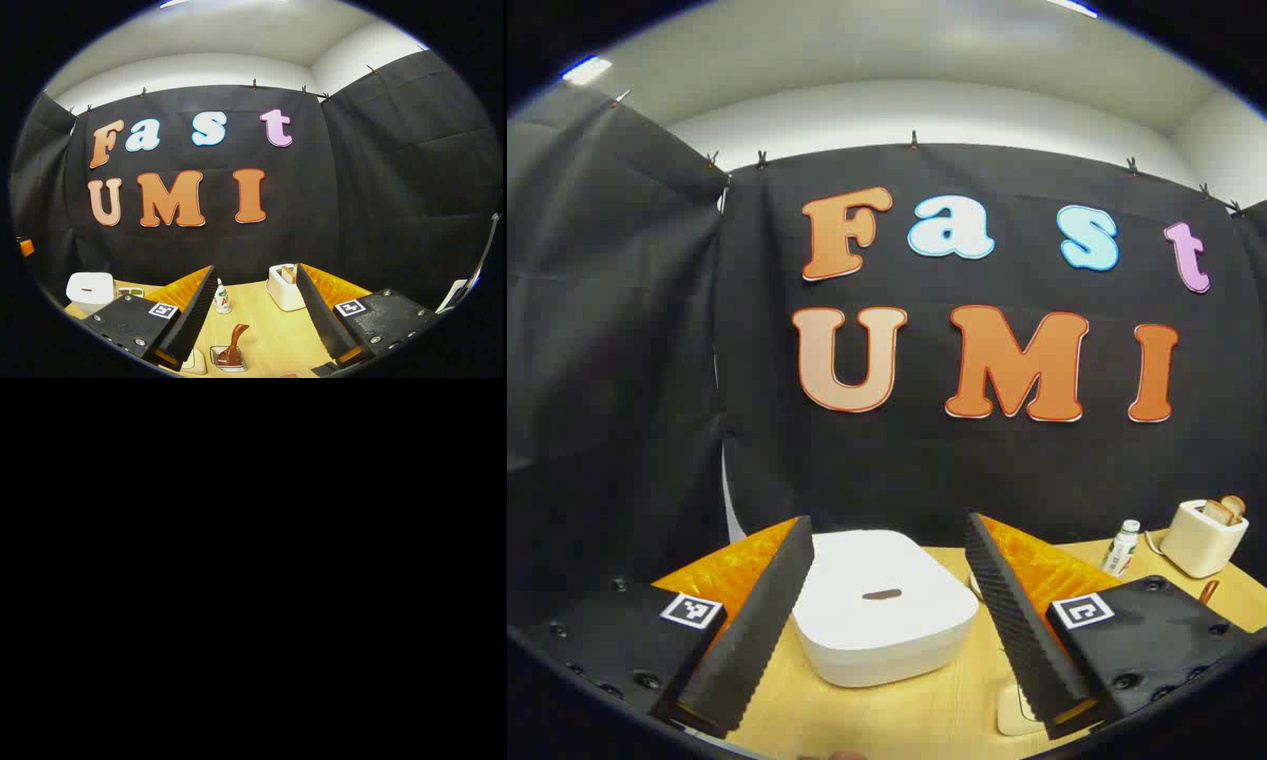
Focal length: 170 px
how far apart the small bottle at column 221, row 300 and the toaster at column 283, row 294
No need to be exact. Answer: ~22 cm
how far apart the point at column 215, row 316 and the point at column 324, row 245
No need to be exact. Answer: ~77 cm
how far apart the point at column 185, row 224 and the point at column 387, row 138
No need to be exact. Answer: ~114 cm
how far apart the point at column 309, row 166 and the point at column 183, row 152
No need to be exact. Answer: ~72 cm
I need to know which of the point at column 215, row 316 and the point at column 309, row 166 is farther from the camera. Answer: The point at column 309, row 166
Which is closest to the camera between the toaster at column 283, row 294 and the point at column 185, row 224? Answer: The toaster at column 283, row 294
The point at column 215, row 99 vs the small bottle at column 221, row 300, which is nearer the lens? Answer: The small bottle at column 221, row 300
